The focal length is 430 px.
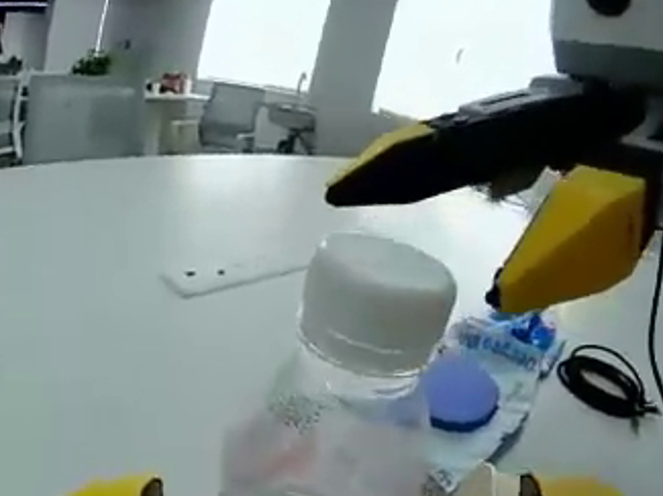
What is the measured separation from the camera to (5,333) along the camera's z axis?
27.3cm

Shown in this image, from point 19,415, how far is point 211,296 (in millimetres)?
226

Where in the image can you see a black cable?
[608,384]

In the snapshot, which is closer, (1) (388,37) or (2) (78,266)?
(2) (78,266)

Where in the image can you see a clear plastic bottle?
(325, 439)

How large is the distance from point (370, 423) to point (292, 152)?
3.30m

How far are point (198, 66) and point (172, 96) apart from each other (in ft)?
4.39

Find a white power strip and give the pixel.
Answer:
(231,276)

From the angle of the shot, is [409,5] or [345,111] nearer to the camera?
[409,5]

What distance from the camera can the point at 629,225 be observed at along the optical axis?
0.09 meters

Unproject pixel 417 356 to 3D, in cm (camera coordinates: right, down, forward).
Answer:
(1.8, 2.3, 8.7)

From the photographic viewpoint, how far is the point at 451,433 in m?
0.28

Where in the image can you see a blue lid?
[468,403]

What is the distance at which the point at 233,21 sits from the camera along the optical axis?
3.88 meters

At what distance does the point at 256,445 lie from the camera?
0.307 ft

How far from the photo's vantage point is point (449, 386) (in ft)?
1.07

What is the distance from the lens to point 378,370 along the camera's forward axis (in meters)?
0.09

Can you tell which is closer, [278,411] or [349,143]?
[278,411]

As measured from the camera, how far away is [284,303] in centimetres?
42.8

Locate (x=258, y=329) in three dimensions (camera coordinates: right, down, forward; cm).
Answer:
(-6.6, 7.2, 37.5)

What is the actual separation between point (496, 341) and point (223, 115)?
306.5cm
